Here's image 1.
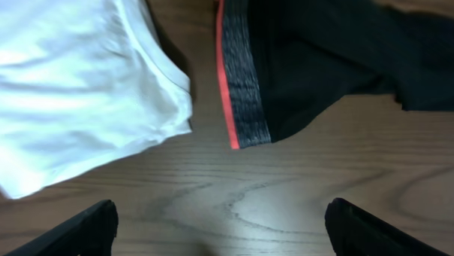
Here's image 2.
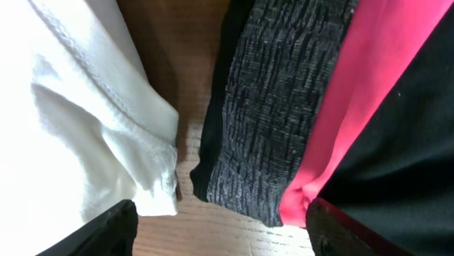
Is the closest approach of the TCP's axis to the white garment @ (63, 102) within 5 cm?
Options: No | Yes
No
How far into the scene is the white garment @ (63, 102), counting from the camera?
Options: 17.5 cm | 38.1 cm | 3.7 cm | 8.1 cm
8.1 cm
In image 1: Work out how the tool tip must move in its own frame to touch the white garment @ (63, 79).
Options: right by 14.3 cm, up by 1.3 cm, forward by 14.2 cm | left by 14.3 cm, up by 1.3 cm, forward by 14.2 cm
left by 14.3 cm, up by 1.3 cm, forward by 14.2 cm
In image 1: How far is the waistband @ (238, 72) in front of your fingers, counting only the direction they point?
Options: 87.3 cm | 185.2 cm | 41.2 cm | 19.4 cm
19.4 cm
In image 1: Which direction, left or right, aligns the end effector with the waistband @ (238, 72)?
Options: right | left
right
